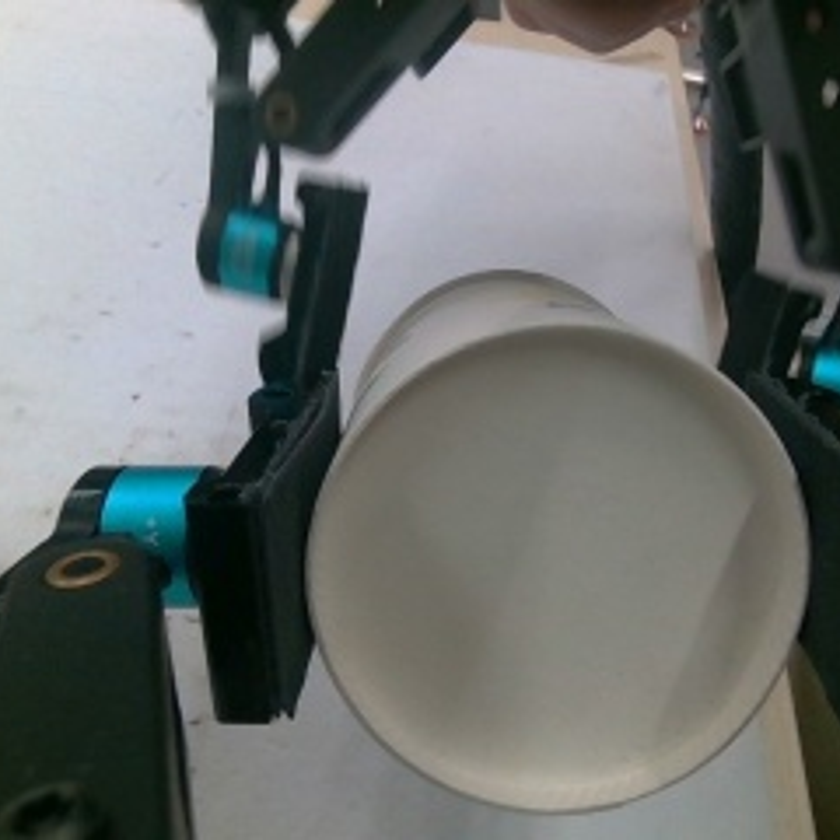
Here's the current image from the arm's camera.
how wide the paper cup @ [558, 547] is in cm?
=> 5.4
